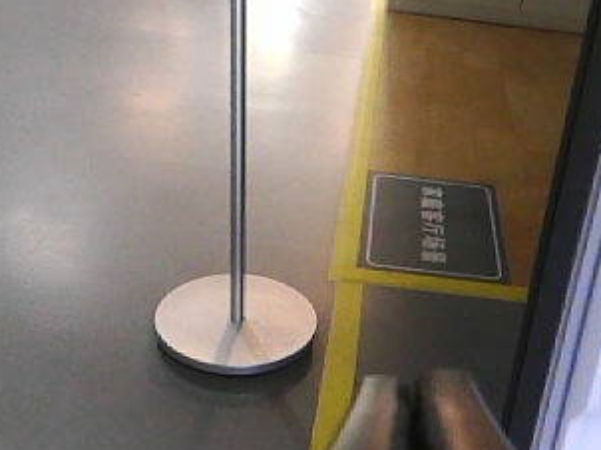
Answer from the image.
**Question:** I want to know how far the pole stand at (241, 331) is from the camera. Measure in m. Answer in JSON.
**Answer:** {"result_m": 1.68}

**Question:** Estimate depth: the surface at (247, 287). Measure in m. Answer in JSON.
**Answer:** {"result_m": 1.80}

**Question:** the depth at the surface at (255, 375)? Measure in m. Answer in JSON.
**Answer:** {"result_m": 1.63}

